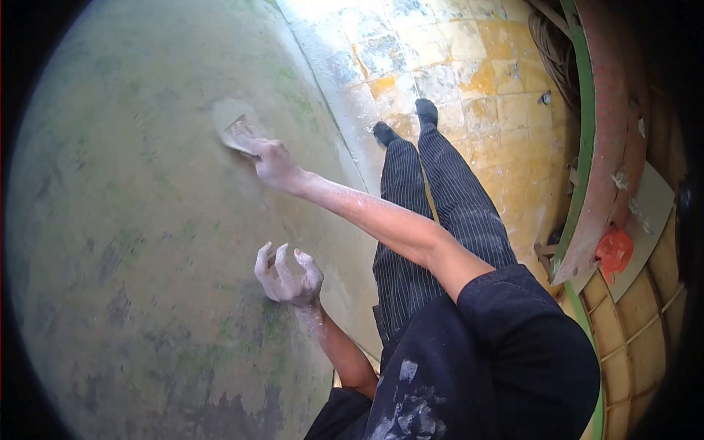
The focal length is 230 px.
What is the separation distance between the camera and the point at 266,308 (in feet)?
1.070

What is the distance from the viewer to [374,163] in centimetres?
114.0

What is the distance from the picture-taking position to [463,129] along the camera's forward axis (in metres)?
0.943

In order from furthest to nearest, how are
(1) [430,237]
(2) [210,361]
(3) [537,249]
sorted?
(3) [537,249] > (1) [430,237] > (2) [210,361]

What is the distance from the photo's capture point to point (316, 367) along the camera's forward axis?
1.319 ft

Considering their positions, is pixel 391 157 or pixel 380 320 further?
pixel 391 157

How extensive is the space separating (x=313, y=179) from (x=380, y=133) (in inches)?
30.62

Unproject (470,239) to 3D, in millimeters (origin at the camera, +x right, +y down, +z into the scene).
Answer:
(272, 20, 459)

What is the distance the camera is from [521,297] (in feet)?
0.529

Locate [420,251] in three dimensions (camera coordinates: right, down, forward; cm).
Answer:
(10.2, 2.9, 31.5)

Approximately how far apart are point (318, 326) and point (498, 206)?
1380 millimetres

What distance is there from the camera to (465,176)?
64.3cm

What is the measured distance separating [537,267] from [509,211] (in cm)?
84.6

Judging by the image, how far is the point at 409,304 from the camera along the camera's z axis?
47.2cm

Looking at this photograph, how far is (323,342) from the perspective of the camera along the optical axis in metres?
0.368

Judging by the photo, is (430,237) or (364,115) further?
(364,115)

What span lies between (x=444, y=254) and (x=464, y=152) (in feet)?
3.294

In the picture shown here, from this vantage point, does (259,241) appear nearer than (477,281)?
No

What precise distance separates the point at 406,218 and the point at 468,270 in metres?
0.120

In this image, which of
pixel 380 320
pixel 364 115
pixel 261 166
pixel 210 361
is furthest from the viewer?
pixel 364 115

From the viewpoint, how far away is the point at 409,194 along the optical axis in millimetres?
792

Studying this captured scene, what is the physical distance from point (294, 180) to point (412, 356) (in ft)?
0.998

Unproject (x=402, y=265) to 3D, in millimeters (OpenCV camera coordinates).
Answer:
(129, 84, 536)
